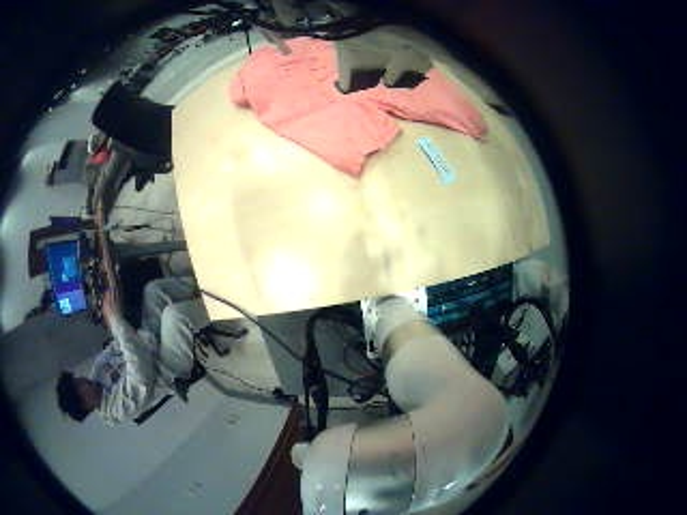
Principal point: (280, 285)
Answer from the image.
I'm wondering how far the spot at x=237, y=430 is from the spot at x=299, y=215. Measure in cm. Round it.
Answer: 180 cm
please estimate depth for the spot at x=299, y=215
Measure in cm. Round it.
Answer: 27 cm
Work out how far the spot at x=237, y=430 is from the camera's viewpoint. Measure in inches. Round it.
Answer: 46 in
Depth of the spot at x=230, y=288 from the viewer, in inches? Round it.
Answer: 14 in
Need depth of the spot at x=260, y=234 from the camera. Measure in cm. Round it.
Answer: 30 cm
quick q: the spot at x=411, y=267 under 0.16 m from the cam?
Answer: no
